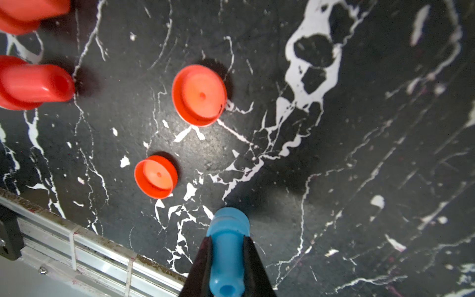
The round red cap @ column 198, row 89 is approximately 27mm in width.
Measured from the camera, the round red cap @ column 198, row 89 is 83mm away.
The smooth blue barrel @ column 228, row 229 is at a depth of 91mm.
